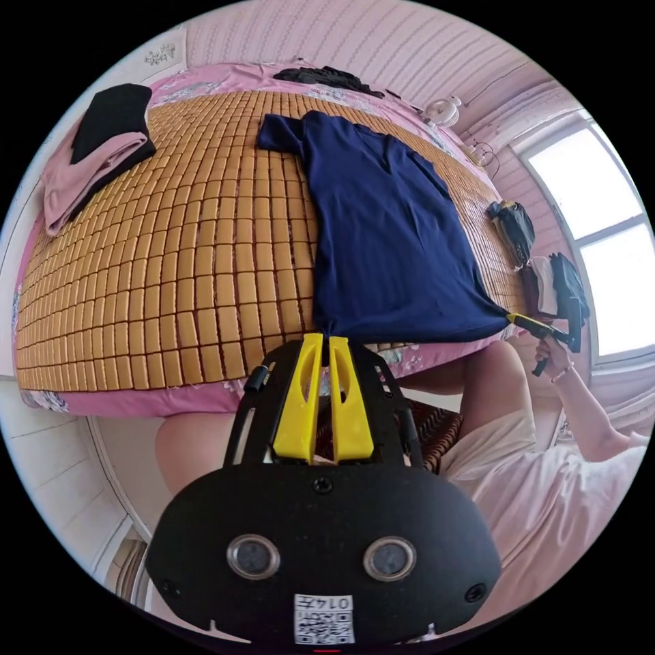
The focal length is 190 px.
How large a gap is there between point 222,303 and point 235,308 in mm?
17

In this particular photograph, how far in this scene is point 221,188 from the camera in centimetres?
23.6

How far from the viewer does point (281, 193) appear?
0.273 metres

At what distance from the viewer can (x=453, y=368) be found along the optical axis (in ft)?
1.847

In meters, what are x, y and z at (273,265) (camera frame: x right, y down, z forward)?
(-0.080, -0.098, 0.259)

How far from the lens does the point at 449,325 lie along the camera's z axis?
36.5cm

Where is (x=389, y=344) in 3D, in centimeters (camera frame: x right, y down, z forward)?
(10.2, 1.8, 31.7)

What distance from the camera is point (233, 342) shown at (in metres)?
0.225

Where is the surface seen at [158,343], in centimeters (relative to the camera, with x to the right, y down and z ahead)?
(-22.4, 1.2, 19.1)

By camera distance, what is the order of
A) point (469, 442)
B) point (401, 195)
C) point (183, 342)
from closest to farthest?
point (183, 342)
point (469, 442)
point (401, 195)

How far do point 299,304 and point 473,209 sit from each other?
0.896m

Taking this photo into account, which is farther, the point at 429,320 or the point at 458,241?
the point at 458,241

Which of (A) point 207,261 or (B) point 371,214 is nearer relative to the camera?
(A) point 207,261

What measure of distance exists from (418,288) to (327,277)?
0.188m

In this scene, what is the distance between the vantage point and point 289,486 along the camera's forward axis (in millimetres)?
45

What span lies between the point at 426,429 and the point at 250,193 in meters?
0.624

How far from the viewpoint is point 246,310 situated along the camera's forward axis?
23.6cm

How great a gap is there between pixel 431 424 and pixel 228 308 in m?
0.507

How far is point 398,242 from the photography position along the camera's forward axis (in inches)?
13.50

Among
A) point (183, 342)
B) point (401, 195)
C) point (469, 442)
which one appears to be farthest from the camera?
point (401, 195)

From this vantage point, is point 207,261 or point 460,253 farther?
point 460,253

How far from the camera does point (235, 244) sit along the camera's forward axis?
0.240 m

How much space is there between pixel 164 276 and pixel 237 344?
148mm
